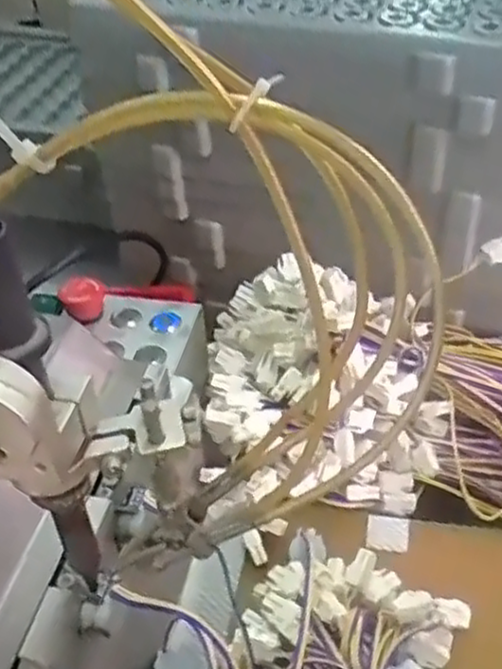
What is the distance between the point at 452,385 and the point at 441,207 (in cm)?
15.2

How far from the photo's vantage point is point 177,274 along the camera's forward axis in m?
0.759

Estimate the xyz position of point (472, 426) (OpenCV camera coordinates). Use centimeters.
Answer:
(16.6, 6.9, 55.8)

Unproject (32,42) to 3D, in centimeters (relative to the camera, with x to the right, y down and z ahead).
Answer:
(-30.0, -40.3, 109.6)

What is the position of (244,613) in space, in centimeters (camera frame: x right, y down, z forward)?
(-0.4, 16.3, 43.7)

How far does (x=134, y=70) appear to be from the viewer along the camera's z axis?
0.628 metres

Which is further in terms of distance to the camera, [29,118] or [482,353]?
[29,118]

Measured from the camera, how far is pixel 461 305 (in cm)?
67.2

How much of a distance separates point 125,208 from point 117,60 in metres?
0.144

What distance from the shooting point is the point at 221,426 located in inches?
20.00

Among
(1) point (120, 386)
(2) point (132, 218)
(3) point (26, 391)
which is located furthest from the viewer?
(2) point (132, 218)

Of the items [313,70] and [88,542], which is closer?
[88,542]

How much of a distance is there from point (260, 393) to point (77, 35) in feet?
1.079

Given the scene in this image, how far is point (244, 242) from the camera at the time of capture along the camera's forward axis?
70.9cm

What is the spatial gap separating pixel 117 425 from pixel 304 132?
0.363ft

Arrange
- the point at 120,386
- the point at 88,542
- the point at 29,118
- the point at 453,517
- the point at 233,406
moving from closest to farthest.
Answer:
the point at 88,542 → the point at 120,386 → the point at 233,406 → the point at 453,517 → the point at 29,118

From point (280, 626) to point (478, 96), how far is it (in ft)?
1.241

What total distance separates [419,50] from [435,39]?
0.042 feet

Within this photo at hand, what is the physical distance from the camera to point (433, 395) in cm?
54.5

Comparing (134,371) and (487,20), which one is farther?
(487,20)

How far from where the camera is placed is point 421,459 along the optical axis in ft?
1.759

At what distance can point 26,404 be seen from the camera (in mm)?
202

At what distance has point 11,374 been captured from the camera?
20.3 centimetres
